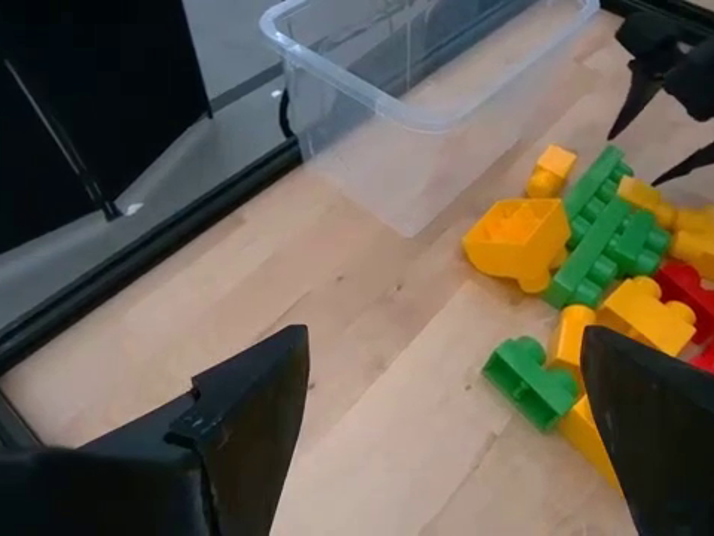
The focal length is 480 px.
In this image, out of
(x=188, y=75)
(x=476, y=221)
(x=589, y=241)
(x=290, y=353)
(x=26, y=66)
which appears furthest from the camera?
(x=188, y=75)

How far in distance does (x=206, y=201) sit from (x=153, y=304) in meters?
0.106

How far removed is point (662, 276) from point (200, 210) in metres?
0.406

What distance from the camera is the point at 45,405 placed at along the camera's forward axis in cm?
35.5

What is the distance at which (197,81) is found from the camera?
1783 millimetres

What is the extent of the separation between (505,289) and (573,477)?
15.5cm

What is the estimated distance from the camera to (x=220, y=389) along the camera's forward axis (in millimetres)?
77

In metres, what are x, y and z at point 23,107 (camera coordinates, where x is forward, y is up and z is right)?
(1.235, 0.395, -0.823)

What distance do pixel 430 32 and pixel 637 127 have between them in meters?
0.262

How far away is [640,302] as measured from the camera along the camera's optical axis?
0.367 metres

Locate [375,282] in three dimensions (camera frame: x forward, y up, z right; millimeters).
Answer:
(414, -12, 17)

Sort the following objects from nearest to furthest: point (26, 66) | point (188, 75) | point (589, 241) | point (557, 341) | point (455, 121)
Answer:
1. point (455, 121)
2. point (557, 341)
3. point (589, 241)
4. point (26, 66)
5. point (188, 75)

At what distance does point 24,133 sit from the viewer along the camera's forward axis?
1279 millimetres

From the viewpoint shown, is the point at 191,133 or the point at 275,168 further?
the point at 191,133

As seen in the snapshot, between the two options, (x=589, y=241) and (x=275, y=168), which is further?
(x=275, y=168)

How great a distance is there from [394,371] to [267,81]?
74.67 inches

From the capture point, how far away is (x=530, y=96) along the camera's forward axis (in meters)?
0.442

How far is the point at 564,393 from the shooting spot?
0.322 meters

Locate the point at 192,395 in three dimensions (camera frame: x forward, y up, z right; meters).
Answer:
(0.076, -0.020, -0.026)

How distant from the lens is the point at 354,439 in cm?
33.7

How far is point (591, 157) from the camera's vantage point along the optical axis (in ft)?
1.666

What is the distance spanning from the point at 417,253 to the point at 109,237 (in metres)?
1.387

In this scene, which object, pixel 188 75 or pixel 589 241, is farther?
pixel 188 75
